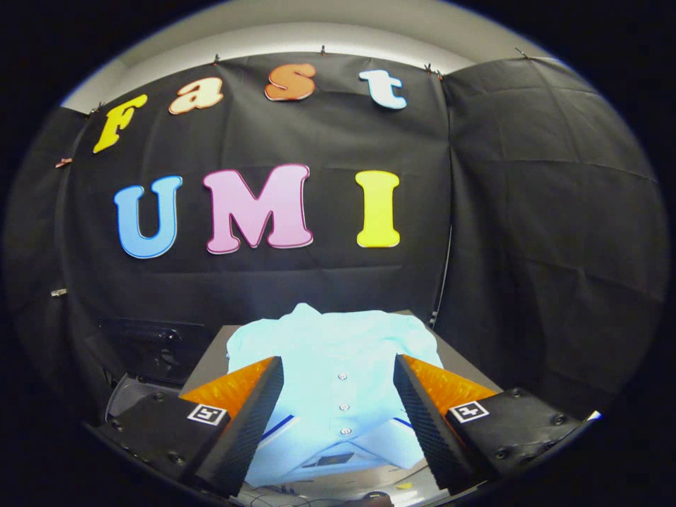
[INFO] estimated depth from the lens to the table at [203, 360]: 0.26 m
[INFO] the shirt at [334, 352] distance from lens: 0.27 m
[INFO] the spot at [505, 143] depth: 0.56 m
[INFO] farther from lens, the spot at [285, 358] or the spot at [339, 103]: the spot at [339, 103]
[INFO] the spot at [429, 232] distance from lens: 0.82 m
